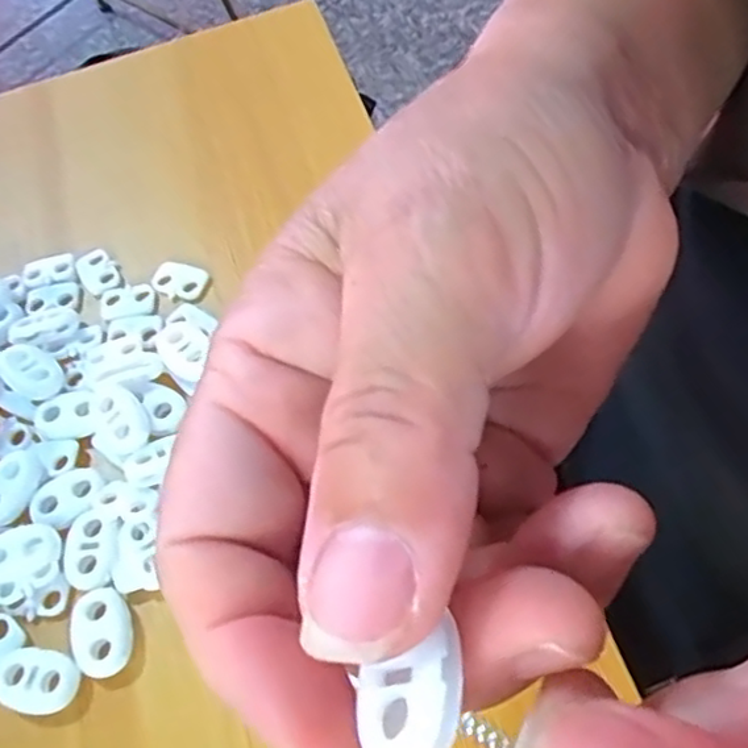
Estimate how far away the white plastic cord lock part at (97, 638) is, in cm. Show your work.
Edges: (101, 588), (101, 679)
Actual size ~ 2.4 cm
Size in pixels = 679 - 588 = 91 px
Focal length ~ 750 px
Distance from the camera = focal length * actual size / size in pixels = 750 * 2.4 / 91 = 19.8 cm
